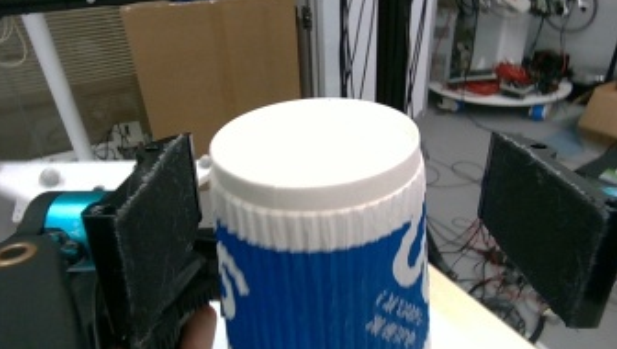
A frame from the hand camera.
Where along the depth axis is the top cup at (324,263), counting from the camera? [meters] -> 0.093 m.
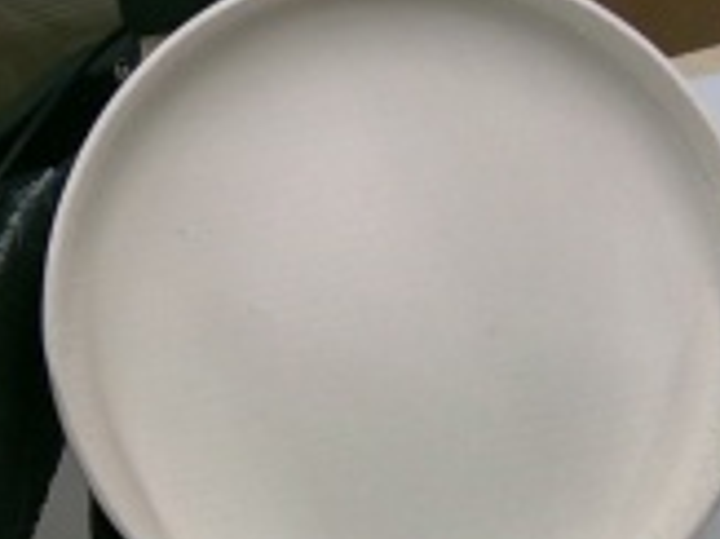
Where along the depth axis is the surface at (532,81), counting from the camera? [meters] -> 0.091 m.
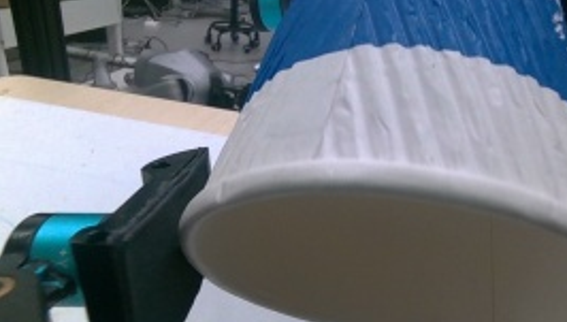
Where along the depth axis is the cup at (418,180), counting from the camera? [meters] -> 0.052 m.
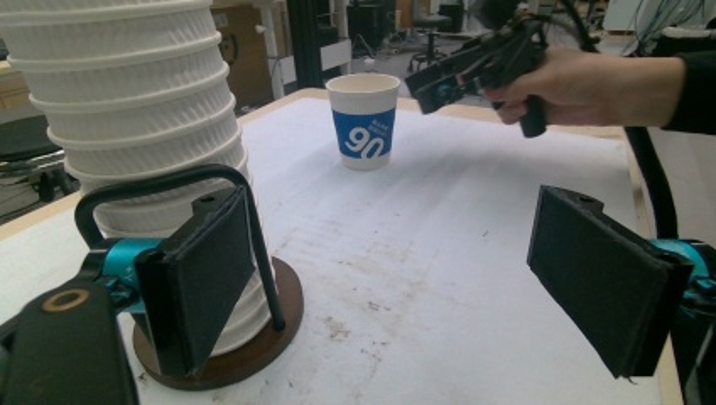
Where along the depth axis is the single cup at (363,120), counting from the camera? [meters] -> 0.378 m.
